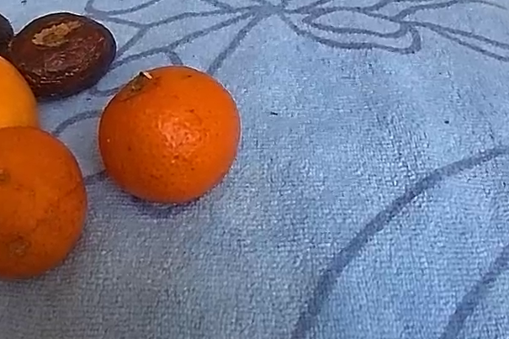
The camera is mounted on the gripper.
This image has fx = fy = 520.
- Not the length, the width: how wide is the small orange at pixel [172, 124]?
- 0.037 meters
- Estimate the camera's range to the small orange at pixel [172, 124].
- 0.124 meters
